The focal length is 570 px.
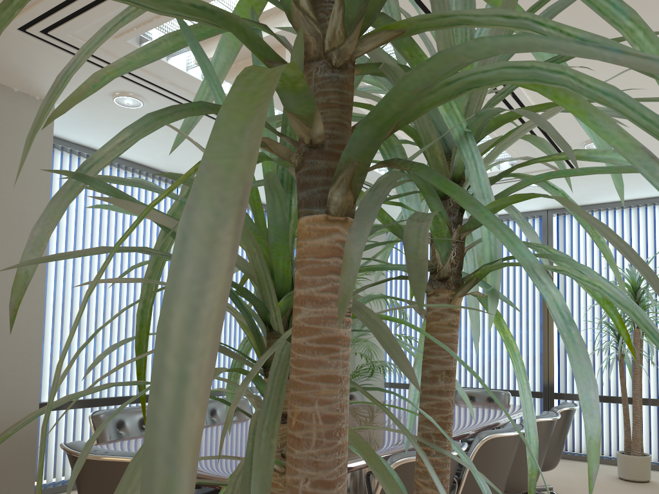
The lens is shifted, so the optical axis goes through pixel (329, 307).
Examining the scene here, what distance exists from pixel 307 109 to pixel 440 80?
0.34 feet

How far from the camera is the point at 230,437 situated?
3367mm

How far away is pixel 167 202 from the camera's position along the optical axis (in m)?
5.95

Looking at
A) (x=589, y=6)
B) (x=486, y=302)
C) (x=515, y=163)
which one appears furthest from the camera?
(x=515, y=163)

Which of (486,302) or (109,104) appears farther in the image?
(109,104)

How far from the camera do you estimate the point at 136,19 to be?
307 centimetres

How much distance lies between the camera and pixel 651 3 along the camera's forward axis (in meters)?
2.83

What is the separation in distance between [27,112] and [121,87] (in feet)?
2.41

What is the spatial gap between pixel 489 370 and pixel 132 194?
4.89 meters

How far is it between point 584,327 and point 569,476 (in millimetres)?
1887

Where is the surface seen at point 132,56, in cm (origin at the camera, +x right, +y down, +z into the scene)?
(-21, -27, 61)

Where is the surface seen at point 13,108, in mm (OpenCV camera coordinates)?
(-2189, -1381, 3936)

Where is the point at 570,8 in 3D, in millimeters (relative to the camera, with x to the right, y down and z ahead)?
(1226, -1520, 2887)

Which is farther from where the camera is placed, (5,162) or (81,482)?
(5,162)

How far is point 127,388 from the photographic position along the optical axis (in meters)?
5.53

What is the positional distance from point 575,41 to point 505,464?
3.23 meters

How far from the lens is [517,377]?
0.70 m

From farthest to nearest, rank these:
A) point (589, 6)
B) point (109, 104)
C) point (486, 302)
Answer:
point (109, 104)
point (486, 302)
point (589, 6)

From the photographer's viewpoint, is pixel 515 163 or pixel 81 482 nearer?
pixel 81 482

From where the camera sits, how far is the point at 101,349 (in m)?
5.35

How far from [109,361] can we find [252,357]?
6.60 feet

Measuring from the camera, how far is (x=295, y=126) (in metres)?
0.43

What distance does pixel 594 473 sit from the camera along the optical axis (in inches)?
21.2
